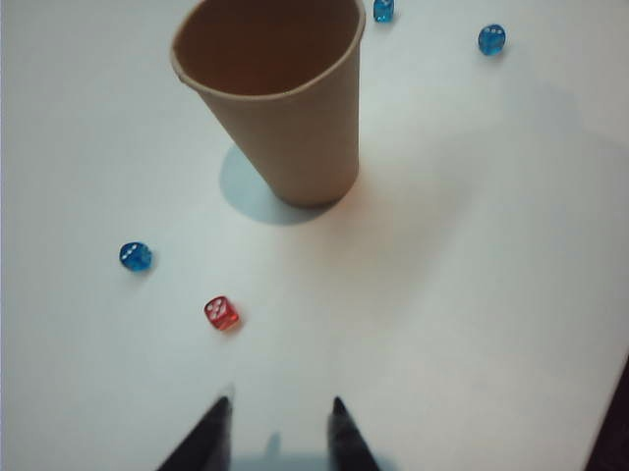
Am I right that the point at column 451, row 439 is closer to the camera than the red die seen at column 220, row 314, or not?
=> Yes
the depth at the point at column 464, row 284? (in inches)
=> 8.2 inches
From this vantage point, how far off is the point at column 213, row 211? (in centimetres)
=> 25.2 centimetres
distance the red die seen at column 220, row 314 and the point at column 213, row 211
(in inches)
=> 2.6 inches
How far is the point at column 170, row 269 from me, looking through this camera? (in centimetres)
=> 23.9 centimetres
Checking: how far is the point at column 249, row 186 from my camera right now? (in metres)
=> 0.255 metres
